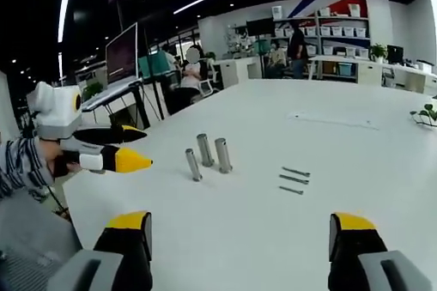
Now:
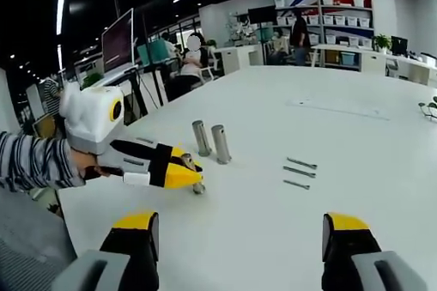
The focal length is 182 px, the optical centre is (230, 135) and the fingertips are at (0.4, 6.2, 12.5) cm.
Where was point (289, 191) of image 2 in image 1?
[284, 197]
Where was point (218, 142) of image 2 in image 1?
[220, 154]
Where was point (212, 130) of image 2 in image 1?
[215, 142]
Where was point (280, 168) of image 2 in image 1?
[276, 176]
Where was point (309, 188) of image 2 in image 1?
[302, 193]
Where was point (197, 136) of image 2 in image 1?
[201, 148]
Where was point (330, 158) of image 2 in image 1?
[323, 166]
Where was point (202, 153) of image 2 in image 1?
[205, 163]
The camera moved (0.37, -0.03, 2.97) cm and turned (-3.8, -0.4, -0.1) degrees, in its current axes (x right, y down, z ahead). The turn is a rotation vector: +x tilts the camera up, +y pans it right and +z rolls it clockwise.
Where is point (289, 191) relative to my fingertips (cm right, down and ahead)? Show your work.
Match in image 1: (284, 197)
Lens distortion: small
Without the rotation = (284, 197) rotated by (3.8, 0.4, 0.1) degrees = (284, 184)
Disparity in y = 184 - 191 = -7 px, too small to triangulate
Depth by eye ≈ 22.7 cm
Right of the camera ≈ 7.9 cm
Down from the camera ≈ 7.5 cm
Offset = (right, down, depth) - fingertips = (7.9, 7.5, 22.7) - (0.4, 6.2, 12.5) = (7.5, 1.3, 10.2) cm
Between the fingers? no
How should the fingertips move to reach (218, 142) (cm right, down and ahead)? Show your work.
Match in image 1: (220, 154)
Lens distortion: small
Without the rotation = (220, 154) rotated by (3.8, 0.4, 0.1) degrees = (221, 142)
Disparity in x = 221 - 218 = 3 px, too small to triangulate
Depth by eye ≈ 28.3 cm
Right of the camera = (x - centre x) · depth / focal length = (218 - 230) · 28.3 / 182 = -1.9 cm
Down from the camera = (y - centre y) · depth / focal length = (142 - 135) · 28.3 / 182 = 1.1 cm
Offset = (right, down, depth) - fingertips = (-1.9, 1.1, 28.3) - (0.4, 6.2, 12.5) = (-2.3, -5.1, 15.8) cm
Between the fingers? no
